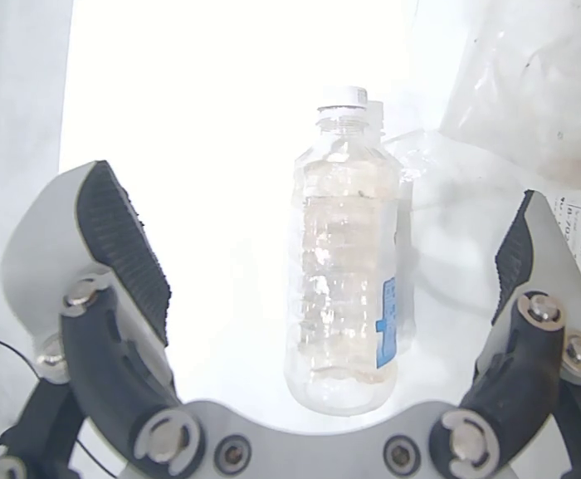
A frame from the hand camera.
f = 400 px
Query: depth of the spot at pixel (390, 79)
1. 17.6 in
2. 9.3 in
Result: 2.
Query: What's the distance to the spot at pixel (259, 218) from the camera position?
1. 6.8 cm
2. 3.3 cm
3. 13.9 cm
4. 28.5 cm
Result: 4.
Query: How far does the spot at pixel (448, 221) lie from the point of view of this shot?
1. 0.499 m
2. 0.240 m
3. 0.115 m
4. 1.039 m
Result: 2.
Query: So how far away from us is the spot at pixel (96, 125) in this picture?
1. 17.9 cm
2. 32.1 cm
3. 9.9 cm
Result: 2.
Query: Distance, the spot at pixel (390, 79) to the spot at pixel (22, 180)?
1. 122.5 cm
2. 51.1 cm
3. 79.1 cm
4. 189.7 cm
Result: 1.
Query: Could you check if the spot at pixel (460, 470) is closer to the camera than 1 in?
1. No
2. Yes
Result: 1.
